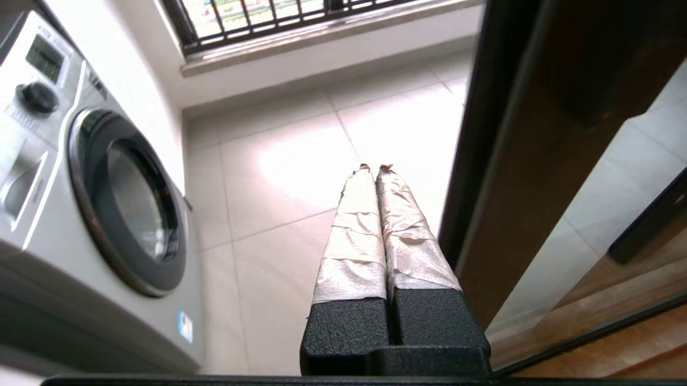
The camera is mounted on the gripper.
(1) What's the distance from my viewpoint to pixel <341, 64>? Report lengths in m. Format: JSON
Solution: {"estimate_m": 1.98}
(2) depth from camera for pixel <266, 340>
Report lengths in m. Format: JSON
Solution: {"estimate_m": 1.12}
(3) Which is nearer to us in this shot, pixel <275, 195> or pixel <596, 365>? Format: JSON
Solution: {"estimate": "pixel <596, 365>"}
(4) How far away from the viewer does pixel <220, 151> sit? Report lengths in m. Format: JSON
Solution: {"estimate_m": 1.74}
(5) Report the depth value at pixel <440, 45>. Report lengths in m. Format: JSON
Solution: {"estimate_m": 2.09}
